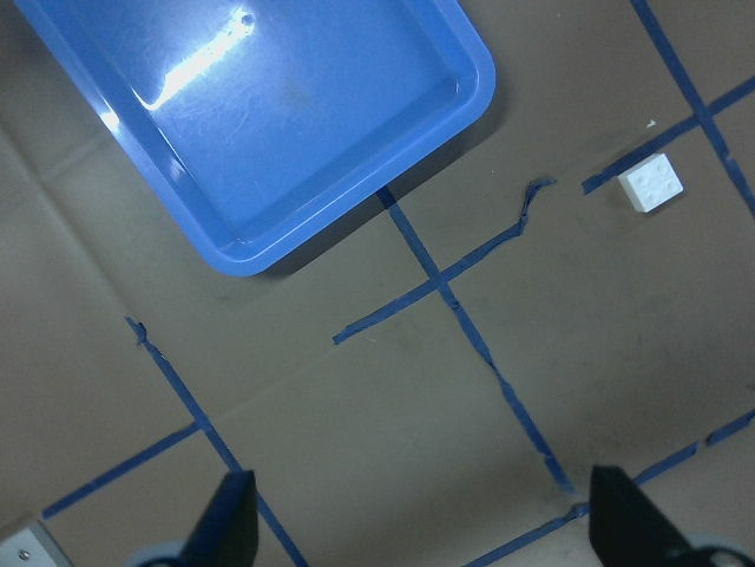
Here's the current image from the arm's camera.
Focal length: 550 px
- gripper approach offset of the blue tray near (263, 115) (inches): 11.6
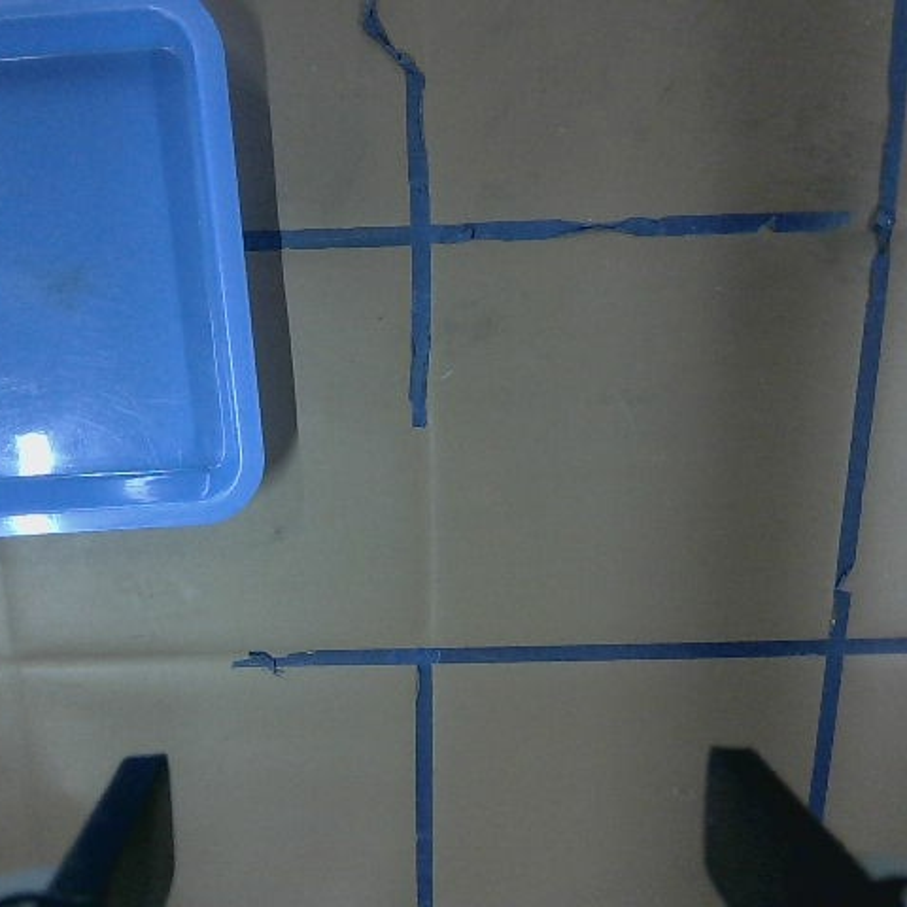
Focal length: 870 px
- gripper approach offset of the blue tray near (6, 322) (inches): 12.5
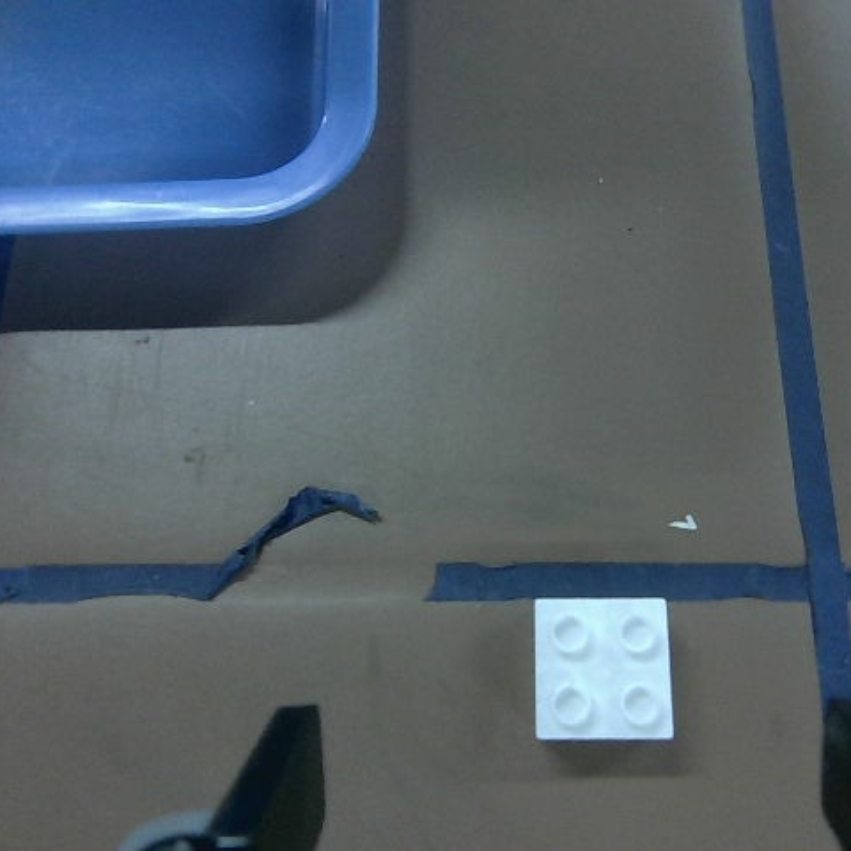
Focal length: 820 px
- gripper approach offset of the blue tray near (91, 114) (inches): 4.6
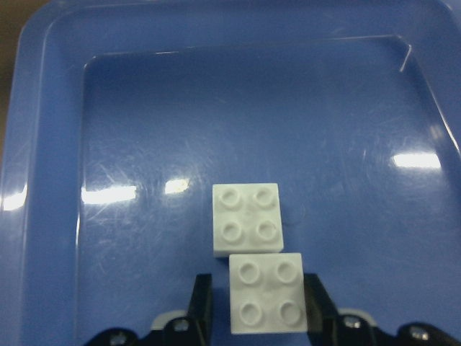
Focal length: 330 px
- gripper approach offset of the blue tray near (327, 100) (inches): 2.2
